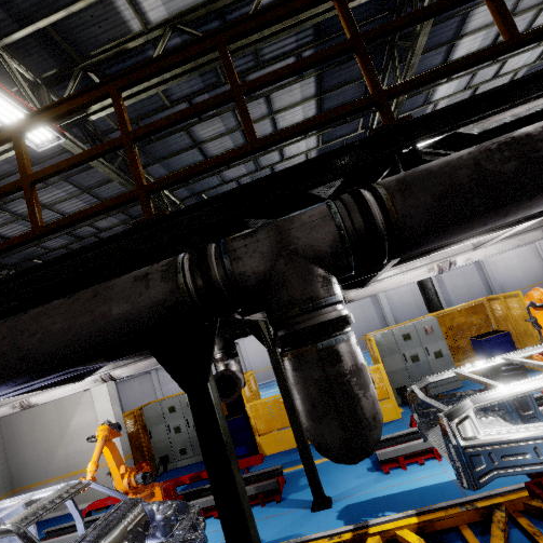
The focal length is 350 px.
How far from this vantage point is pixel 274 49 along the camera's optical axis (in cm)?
809

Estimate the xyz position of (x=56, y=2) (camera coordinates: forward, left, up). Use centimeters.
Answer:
(575, 348, 433)

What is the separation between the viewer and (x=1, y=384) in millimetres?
2313

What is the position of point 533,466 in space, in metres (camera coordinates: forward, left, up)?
(3.10, -2.38, -1.78)

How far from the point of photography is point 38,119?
3102 millimetres

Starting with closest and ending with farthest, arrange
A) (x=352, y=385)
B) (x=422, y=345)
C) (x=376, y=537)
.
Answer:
(x=352, y=385) → (x=376, y=537) → (x=422, y=345)

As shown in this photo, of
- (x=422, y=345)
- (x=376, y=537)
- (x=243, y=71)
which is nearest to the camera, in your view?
(x=376, y=537)

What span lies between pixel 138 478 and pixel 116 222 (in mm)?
9602

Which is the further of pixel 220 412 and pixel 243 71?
pixel 243 71

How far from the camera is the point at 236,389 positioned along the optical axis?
20.4ft

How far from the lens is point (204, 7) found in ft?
21.4

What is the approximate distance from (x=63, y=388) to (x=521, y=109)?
8.48 m

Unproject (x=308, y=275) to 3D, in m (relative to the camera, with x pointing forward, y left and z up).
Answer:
(2.01, -0.21, -0.03)

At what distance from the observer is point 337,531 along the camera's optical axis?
4560 millimetres

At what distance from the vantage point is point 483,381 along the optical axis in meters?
3.87

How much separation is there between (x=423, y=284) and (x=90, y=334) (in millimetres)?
12084

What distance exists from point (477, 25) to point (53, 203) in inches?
516

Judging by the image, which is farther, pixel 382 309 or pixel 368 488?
pixel 382 309

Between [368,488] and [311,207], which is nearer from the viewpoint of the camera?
[311,207]

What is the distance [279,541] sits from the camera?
5.20 metres

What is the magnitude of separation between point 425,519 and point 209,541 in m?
3.75

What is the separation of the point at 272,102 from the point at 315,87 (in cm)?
125

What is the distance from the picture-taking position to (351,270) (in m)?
2.13
